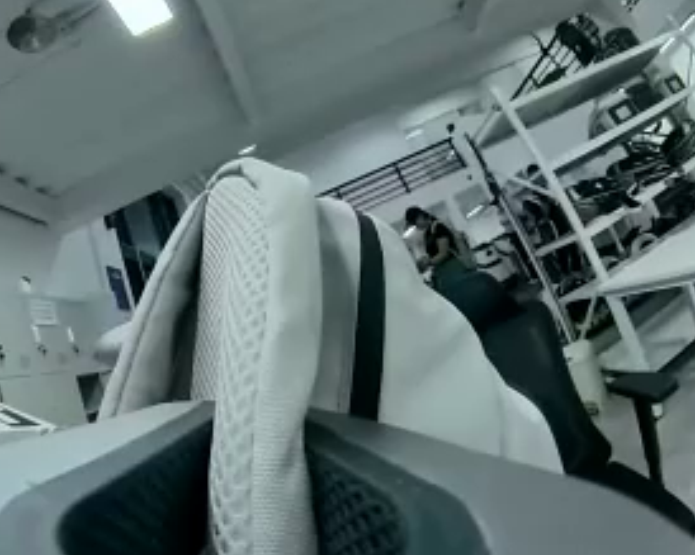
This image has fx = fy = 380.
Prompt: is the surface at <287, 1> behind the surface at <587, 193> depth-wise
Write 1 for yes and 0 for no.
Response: 0

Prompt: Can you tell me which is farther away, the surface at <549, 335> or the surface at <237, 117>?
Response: the surface at <237, 117>

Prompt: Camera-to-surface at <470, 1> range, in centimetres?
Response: around 262 centimeters

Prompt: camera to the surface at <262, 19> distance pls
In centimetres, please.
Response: around 196 centimeters

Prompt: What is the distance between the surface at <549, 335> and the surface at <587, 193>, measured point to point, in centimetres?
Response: around 151 centimeters

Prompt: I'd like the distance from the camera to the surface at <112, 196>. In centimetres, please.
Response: around 265 centimeters

